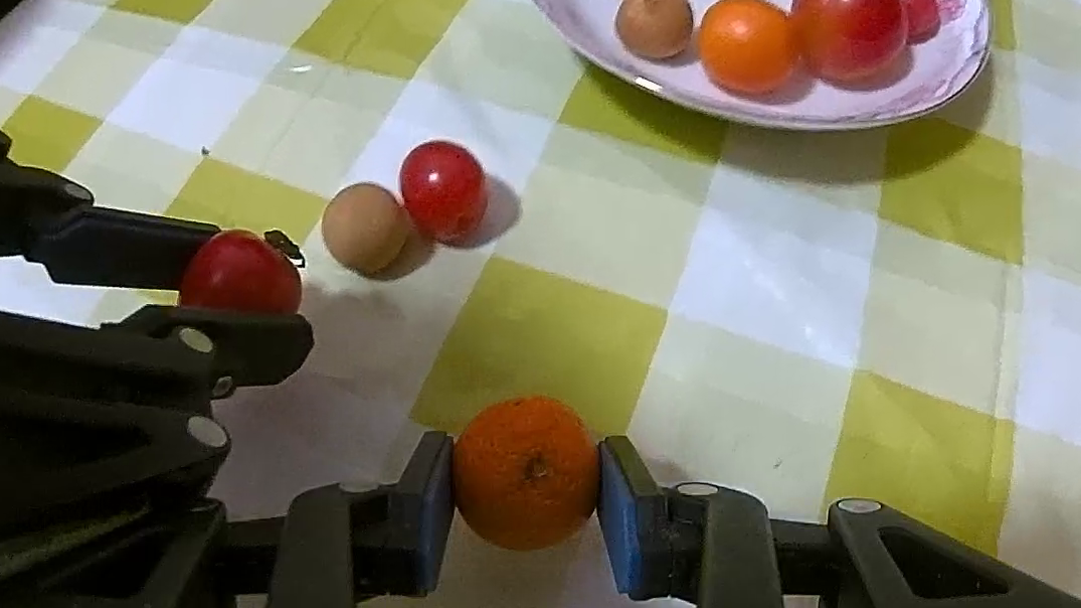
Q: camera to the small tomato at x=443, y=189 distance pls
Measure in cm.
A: It's about 21 cm away.
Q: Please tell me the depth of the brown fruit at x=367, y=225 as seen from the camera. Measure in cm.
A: Its depth is about 21 cm.
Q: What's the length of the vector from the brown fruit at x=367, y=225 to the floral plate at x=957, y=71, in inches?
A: Somewhere around 8 in.
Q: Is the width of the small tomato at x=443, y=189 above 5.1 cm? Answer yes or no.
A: No
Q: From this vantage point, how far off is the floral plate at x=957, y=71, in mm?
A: Roughly 213 mm from the viewpoint.
